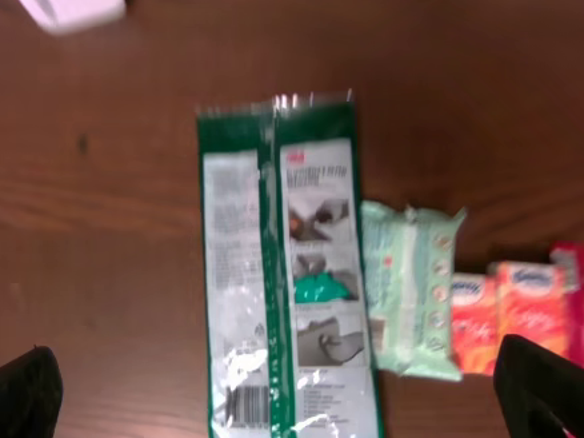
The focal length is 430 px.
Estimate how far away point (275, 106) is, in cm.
38.7
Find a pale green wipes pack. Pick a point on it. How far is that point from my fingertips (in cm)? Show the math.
Where the fingertips would meet: pixel (267, 381), depth ≈ 9.5 cm
Pale green wipes pack: pixel (410, 238), depth ≈ 33.1 cm
Forward = object depth − fingertip depth = 33.1 − 9.5 = 23.6 cm
Right of the fingertips ≈ 10.9 cm
Down from the fingertips ≈ -2.3 cm
Total distance = √(forward² + right² + down²) = √(23.6² + 10.9² + (-2.3)²) = 26.1 cm
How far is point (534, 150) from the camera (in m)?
0.374
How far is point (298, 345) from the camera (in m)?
0.335
